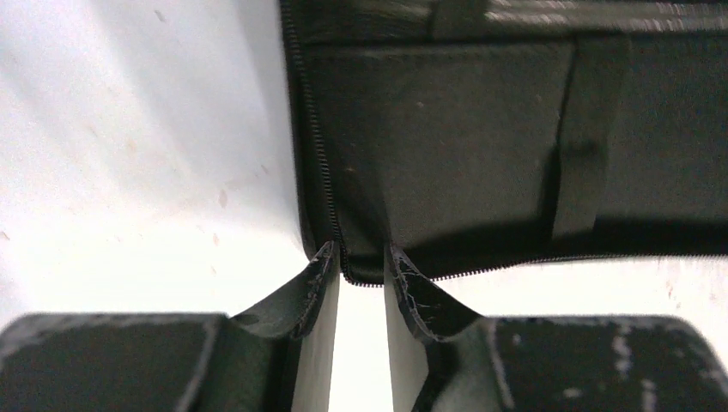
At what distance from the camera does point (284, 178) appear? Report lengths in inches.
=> It's roughly 5.7 inches from the lens.
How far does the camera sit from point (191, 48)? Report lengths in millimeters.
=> Close to 124 millimeters.
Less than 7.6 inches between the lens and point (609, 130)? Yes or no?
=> yes
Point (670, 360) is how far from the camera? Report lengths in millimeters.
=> Point (670, 360) sits about 31 millimeters away.
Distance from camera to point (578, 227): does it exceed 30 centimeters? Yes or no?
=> no
